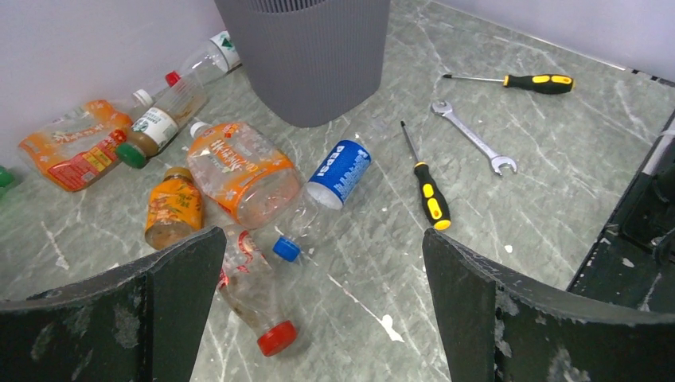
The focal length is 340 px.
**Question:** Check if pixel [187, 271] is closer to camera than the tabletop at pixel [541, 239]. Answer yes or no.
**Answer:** Yes

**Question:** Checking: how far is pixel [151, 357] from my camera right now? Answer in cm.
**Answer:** 9.1 cm

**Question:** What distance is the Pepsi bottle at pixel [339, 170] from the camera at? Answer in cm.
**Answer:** 43.6 cm

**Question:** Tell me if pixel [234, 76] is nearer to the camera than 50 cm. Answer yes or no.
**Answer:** No

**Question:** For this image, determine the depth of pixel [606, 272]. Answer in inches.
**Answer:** 15.5 in

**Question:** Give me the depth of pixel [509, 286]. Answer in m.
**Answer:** 0.084 m

